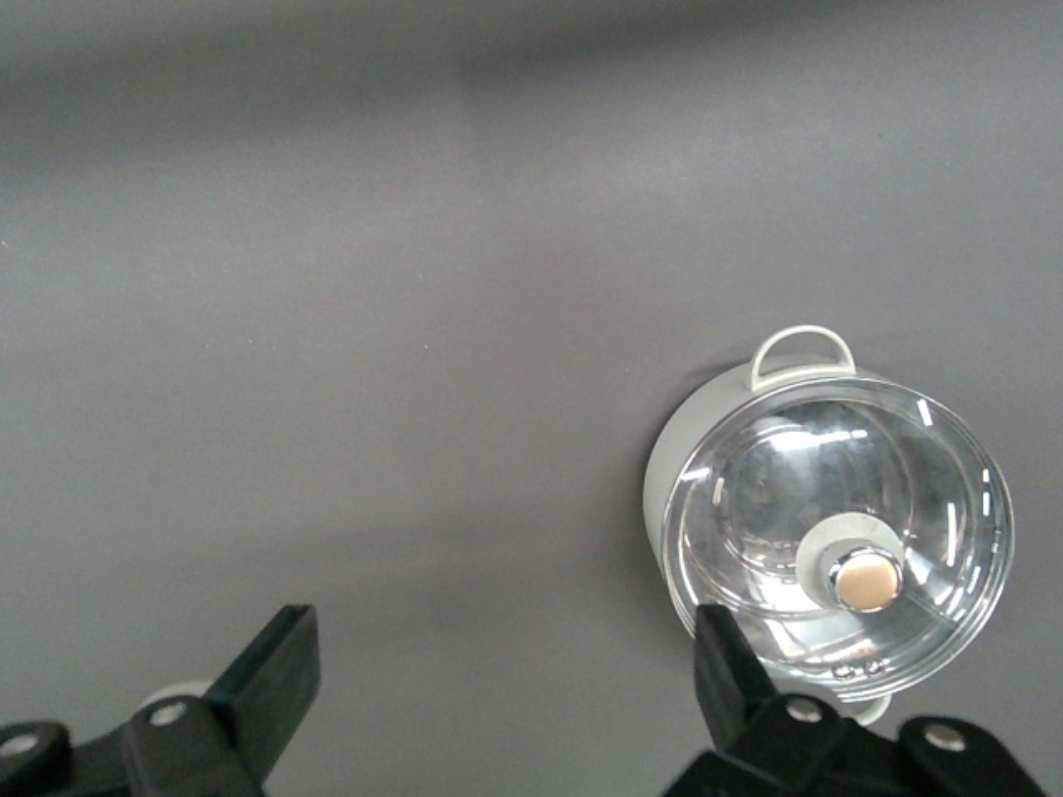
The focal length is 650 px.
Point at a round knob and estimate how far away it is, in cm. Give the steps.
Position in the image: (866, 576)
Endpoints: (832, 590), (900, 568)
Apparent span = sqrt((900 - 832)^2 + (590 - 568)^2) = 71 px
Real span: about 4.3 cm
Depth = focal length * real span / apparent span = 650 * 4.3 / 71 = 39.4 cm
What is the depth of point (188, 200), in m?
0.571
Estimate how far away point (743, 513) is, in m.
0.561
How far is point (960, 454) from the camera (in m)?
0.444
